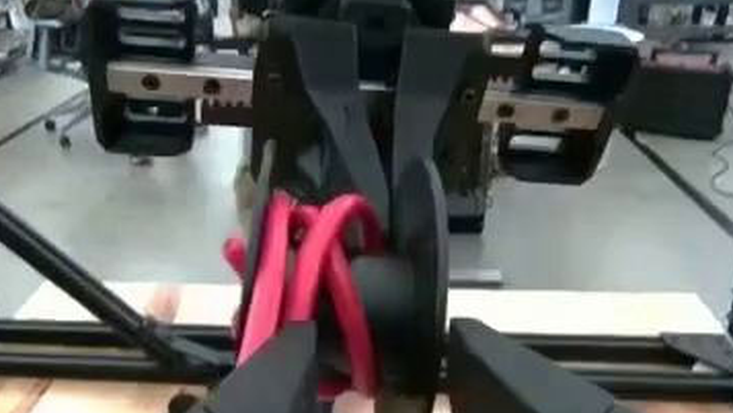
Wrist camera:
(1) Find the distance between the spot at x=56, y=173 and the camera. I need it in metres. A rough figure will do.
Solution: I'd estimate 3.3 m.
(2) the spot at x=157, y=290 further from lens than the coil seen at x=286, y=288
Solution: Yes.
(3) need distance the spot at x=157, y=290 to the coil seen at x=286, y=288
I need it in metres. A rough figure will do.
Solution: Roughly 0.7 m in a straight line.
